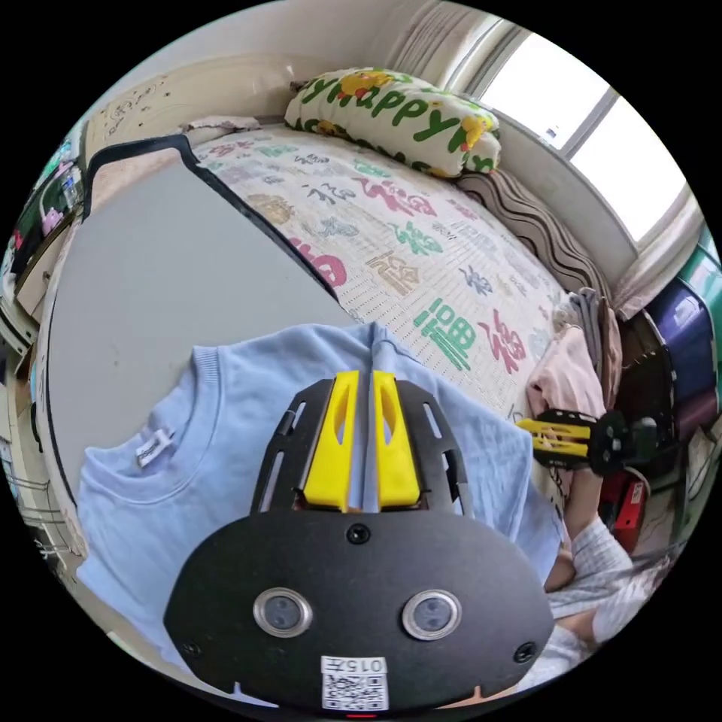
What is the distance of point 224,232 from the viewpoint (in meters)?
0.240

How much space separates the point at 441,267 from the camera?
13.40 inches

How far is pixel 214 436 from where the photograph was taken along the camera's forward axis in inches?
5.77

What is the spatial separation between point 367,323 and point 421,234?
11.22 inches

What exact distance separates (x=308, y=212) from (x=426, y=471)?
0.416m

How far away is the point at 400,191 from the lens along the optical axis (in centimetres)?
45.3

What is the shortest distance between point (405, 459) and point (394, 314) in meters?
0.222

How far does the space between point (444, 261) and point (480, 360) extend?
0.203 meters

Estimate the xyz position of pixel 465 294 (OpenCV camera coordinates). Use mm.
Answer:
(177, -127, 331)

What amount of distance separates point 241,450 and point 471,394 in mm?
269

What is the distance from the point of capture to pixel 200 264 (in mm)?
211

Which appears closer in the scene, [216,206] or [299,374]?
[299,374]

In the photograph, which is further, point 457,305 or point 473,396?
point 457,305

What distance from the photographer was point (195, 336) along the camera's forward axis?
17.7 cm

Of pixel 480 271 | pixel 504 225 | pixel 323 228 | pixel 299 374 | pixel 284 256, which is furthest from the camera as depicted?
pixel 504 225

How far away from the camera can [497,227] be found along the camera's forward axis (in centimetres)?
62.4

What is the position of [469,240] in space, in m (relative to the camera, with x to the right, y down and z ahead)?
(0.273, -0.327, 0.445)

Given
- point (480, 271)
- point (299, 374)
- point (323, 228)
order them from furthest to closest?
point (480, 271)
point (323, 228)
point (299, 374)

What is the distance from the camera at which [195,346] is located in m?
0.159

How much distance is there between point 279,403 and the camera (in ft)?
0.573

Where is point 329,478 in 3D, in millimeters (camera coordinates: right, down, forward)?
(-11, 38, 65)

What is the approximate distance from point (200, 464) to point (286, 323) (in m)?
0.159
